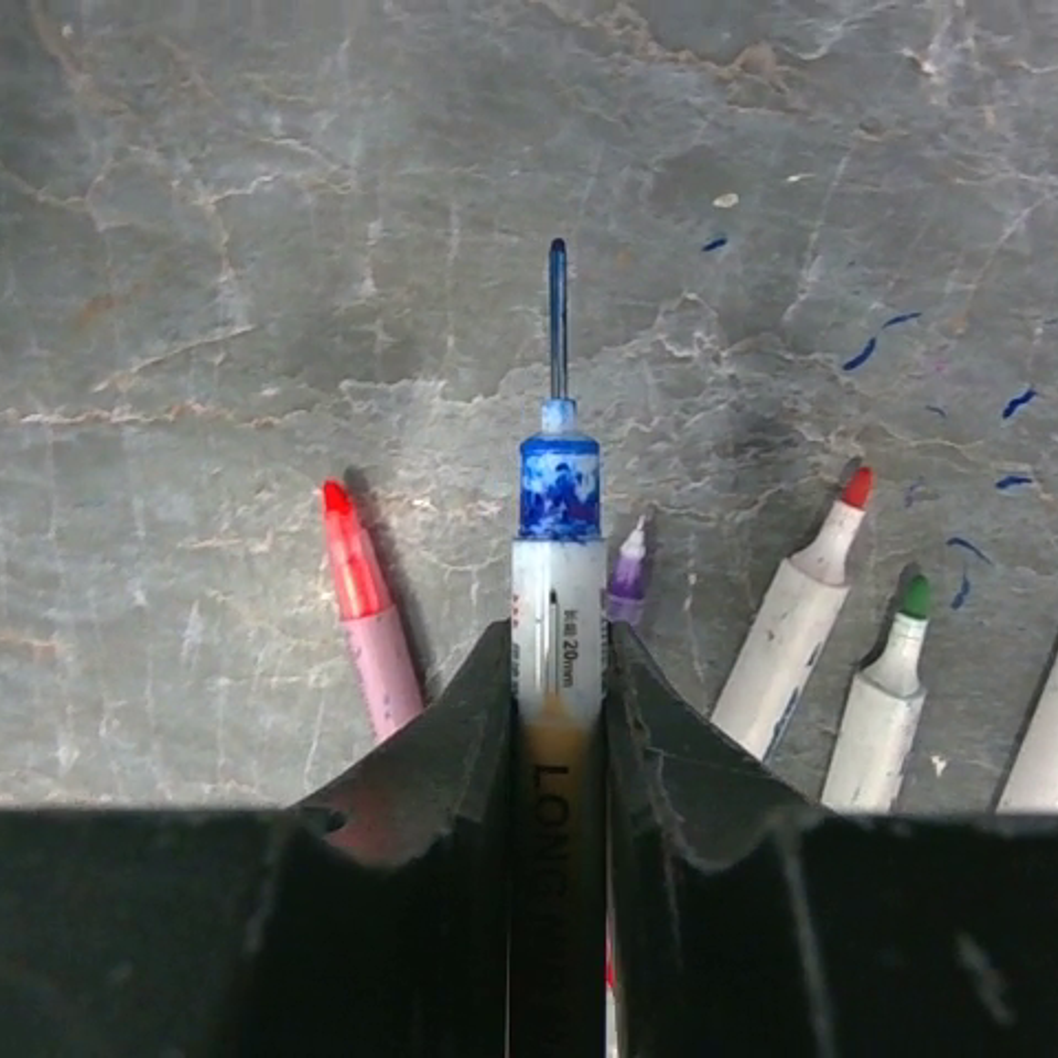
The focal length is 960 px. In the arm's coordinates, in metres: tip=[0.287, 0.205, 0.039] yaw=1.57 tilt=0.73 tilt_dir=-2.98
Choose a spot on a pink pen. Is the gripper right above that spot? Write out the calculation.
Pink pen: pixel (369, 607)
Where the gripper would land: (587, 594)
Gap right in the picture ≈ -0.042 m
Gap up in the picture ≈ -0.003 m
Picture right, in the arm's axes = (cos(yaw), sin(yaw)) = (cos(1.57), sin(1.57)) = (0.001, 1.000)
Picture up, in the arm's axes = (-sin(yaw), cos(yaw)) = (-1.000, 0.001)
Move = gap right × picture right + gap up × picture up = -0.042 × (0.001, 1.000) + (-0.003) × (-1.000, 0.001) = (0.003, -0.042) m
Target = tip + move = (0.287, 0.205) + (0.003, -0.042) = (0.290, 0.163) m
Distance to move = √(0.003² + (-0.042)²) = 0.042 m
Lined up (within 0.02 m)? 0.042 ≥ 0.02, so no
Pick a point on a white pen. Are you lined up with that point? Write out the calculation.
White pen: pixel (558, 554)
Where the gripper would land: (587, 594)
Gap right in the picture ≈ 0.005 m (as if seen from straight overhead; perspective puts the point's pixel left of the landing spot)
Gap up in the picture ≈ 0.021 m
Picture right, in the arm's axes = (cos(yaw), sin(yaw)) = (cos(1.57), sin(1.57)) = (0.001, 1.000)
Picture up, in the arm's axes = (-sin(yaw), cos(yaw)) = (-1.000, 0.001)
Move = gap right × picture right + gap up × picture up = 0.005 × (0.001, 1.000) + 0.021 × (-1.000, 0.001) = (-0.021, 0.005) m
Target = tip + move = (0.287, 0.205) + (-0.021, 0.005) = (0.266, 0.210) m
Distance to move = √((-0.021)² + 0.005²) = 0.022 m
Lined up (within 0.02 m)? 0.022 ≥ 0.02, so no
